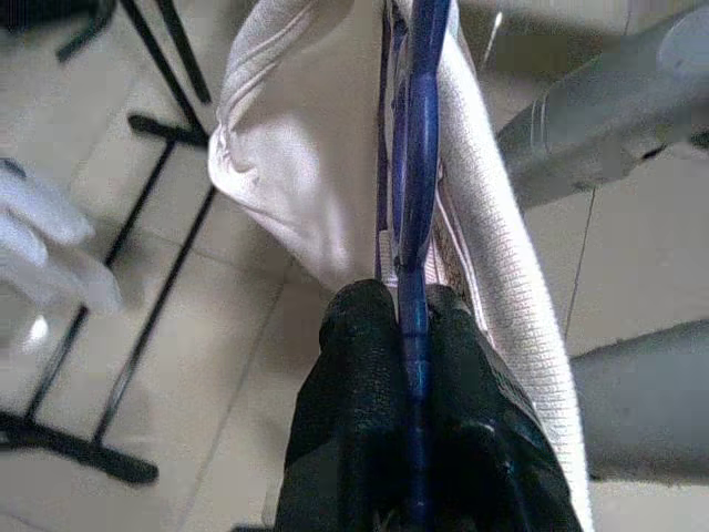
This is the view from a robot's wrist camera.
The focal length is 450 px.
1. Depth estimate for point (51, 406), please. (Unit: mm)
849 mm
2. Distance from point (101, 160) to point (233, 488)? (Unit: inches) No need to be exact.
30 in
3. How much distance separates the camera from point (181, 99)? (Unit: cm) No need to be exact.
86 cm
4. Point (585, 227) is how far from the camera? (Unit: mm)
935 mm
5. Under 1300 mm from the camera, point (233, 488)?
yes
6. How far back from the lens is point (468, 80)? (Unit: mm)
90 mm
